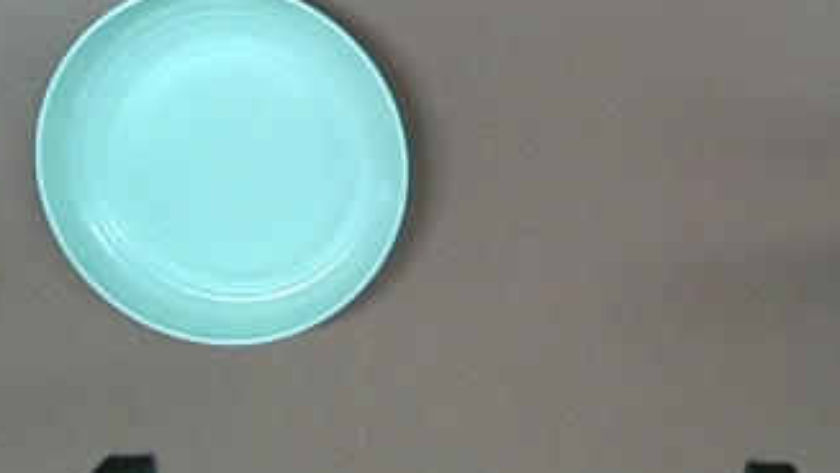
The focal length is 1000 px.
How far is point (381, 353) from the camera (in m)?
0.572
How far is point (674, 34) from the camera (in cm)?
53.9
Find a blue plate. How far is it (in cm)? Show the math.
Location: (219, 145)
Edges: (37, 161), (407, 161)
Apparent size = 407 - 37 = 370 px
Physical size ≈ 19.7 cm
Distance = focal length · physical size / apparent size = 1000 · 19.7 / 370 = 53.2 cm
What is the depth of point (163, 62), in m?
0.538
